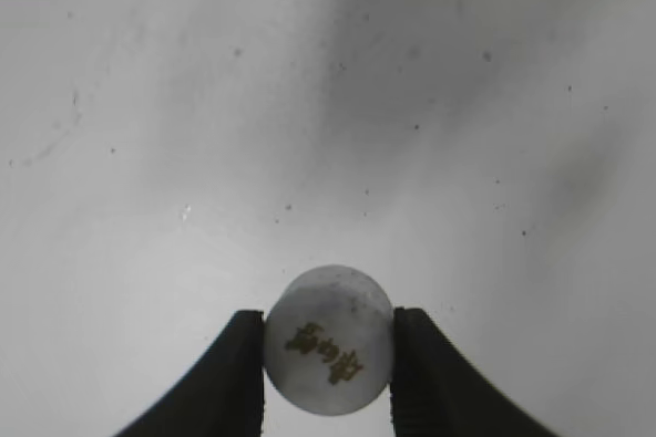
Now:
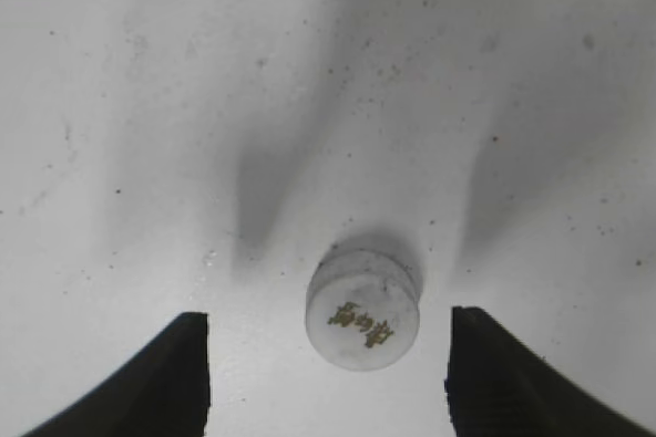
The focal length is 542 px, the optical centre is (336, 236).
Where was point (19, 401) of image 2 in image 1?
[7, 331]
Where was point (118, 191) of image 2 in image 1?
[113, 150]
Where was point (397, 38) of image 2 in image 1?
[347, 43]
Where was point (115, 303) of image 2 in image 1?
[102, 247]
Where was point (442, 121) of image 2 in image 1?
[380, 110]
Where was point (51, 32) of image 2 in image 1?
[69, 15]
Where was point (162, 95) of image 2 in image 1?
[157, 73]
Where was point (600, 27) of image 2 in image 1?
[499, 47]
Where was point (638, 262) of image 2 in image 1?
[526, 233]
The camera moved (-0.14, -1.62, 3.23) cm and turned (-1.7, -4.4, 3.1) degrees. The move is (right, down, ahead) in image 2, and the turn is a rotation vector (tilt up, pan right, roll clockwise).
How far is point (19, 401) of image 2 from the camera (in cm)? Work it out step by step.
Match in image 1: (7, 331)
Lens distortion: small
Corrected for the turn = (7, 331) rotated by (1.7, 4.4, -3.1) degrees = (68, 327)
Disparity in y = 327 - 401 = -74 px
Pixels from centre = 327 - 236 = 91 px
Depth = (focal length × move down - pixels from centre × move ahead) / disparity = (542 × (-1.62) - 91 × 3.23) / (-74) = (-878.04 - 293.93) / (-74) = -1171.97 / (-74) = 15.8 cm
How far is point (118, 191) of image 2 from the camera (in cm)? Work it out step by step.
Match in image 1: (113, 150)
Lens distortion: small
Corrected for the turn = (113, 150) rotated by (1.7, 4.4, -3.1) degrees = (155, 147)
Disparity in y = 147 - 191 = -44 px
Pixels from centre = 147 - 236 = -89 px
Depth = (focal length × move down - pixels from centre × move ahead) / disparity = (542 × (-1.62) - (-89) × 3.23) / (-44) = (-878.04 - (-287.47)) / (-44) = -590.57 / (-44) = 13.4 cm
